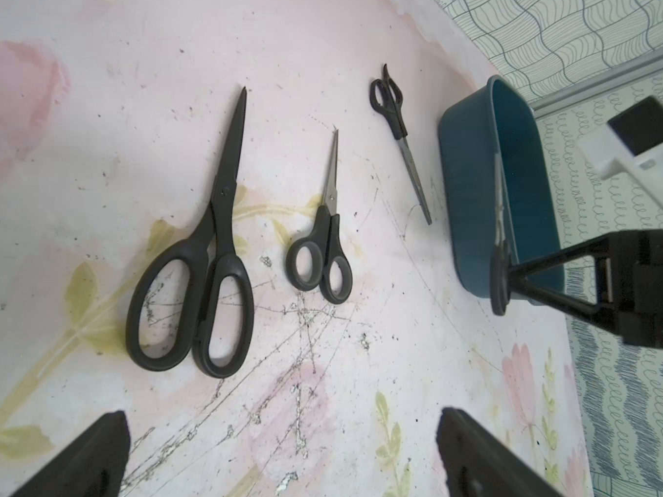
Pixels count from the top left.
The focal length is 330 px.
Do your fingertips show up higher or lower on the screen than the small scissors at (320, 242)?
Lower.
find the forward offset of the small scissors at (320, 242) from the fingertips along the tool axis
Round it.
16 cm.
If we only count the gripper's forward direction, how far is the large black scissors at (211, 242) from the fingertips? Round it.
11 cm.
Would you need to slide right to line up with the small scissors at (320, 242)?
Yes.
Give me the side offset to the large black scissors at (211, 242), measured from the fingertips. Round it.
4 cm to the left.
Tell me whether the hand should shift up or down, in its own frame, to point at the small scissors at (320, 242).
Down.
